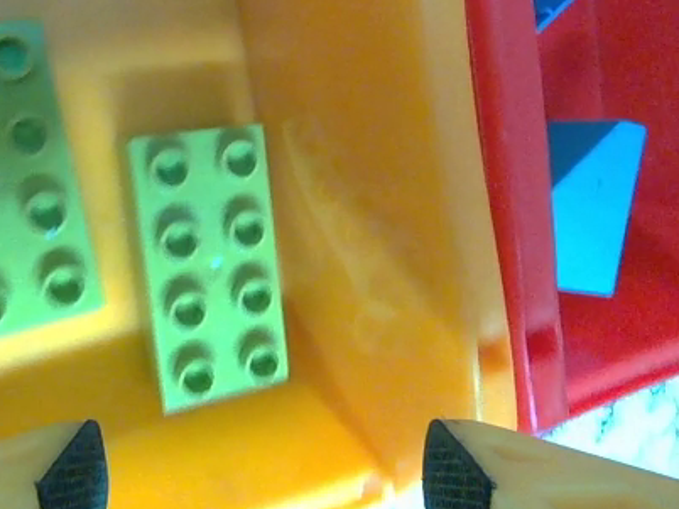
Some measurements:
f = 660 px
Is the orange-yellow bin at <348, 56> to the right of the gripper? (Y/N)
Y
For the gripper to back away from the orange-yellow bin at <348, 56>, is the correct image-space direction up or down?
down
